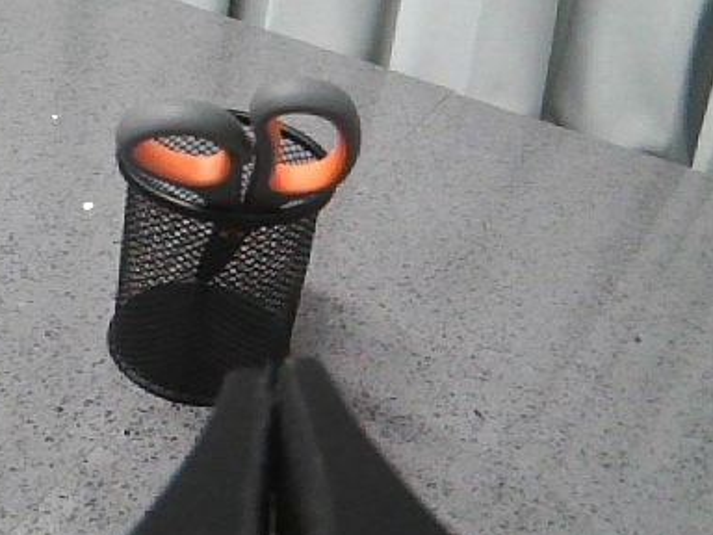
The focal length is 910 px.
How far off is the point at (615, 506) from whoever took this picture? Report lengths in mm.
About 384 mm

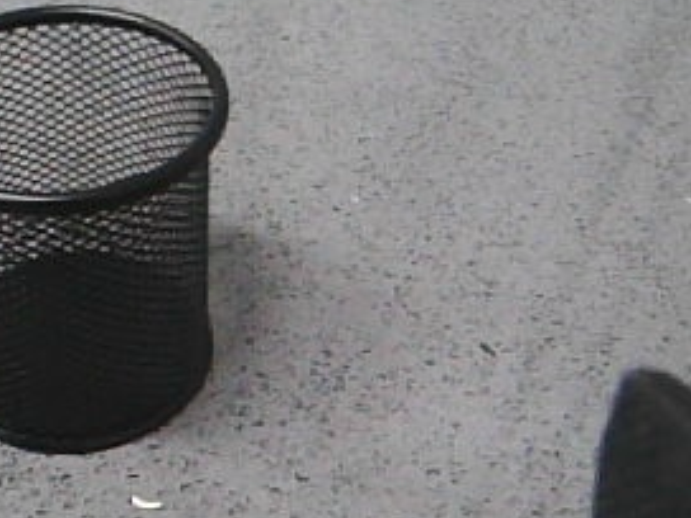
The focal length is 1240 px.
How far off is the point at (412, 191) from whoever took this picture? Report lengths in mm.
About 452 mm

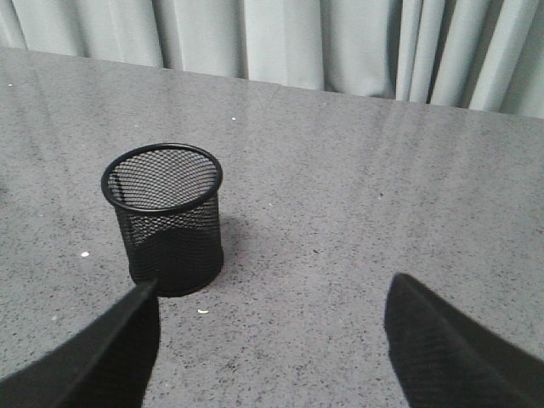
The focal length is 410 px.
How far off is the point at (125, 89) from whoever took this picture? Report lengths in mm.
About 657 mm

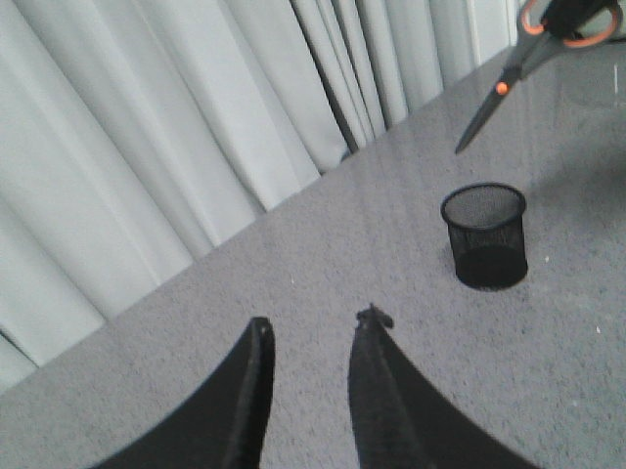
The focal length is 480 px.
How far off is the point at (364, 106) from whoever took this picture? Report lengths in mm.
About 959 mm

